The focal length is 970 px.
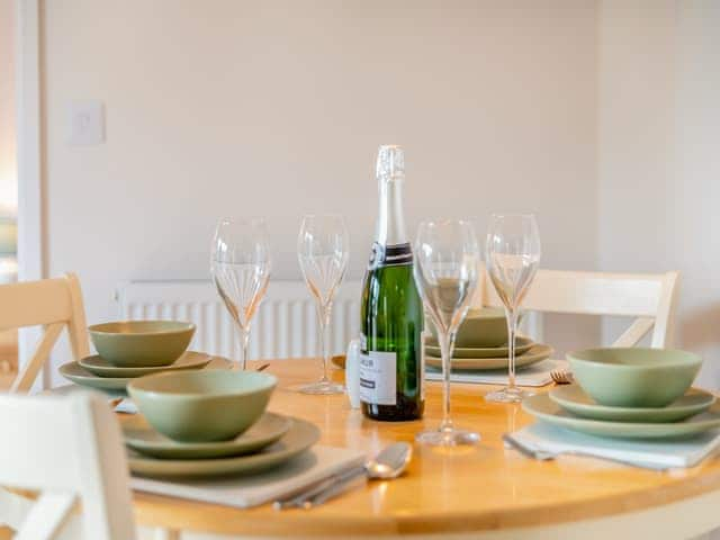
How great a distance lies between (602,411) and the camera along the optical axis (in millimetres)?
1009

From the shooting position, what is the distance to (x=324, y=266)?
4.58 ft

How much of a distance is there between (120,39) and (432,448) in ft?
6.38

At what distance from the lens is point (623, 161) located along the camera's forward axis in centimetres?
268

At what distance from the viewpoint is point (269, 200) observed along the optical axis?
267cm

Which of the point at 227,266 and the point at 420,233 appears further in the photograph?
the point at 227,266

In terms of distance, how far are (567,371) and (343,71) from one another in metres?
1.49

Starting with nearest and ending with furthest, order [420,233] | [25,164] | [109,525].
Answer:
[109,525]
[420,233]
[25,164]

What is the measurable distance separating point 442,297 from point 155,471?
1.23ft

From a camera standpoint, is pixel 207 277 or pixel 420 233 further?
pixel 207 277

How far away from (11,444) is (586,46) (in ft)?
7.73

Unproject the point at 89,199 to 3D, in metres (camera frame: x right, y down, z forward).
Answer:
(-0.74, -0.19, 2.65)

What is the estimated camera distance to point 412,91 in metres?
2.69

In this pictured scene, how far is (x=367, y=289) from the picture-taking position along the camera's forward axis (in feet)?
4.13

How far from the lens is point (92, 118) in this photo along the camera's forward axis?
8.65 ft

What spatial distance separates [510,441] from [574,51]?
194cm

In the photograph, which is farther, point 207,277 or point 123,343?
point 207,277

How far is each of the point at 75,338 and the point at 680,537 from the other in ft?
3.88

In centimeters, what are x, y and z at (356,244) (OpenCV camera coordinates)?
(-1, -7, 267)

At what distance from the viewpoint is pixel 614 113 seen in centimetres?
270

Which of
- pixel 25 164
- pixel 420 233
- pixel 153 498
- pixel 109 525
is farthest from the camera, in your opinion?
pixel 25 164

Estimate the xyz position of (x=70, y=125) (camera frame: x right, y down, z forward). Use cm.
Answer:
(-79, -39, 264)

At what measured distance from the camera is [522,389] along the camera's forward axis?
135 centimetres
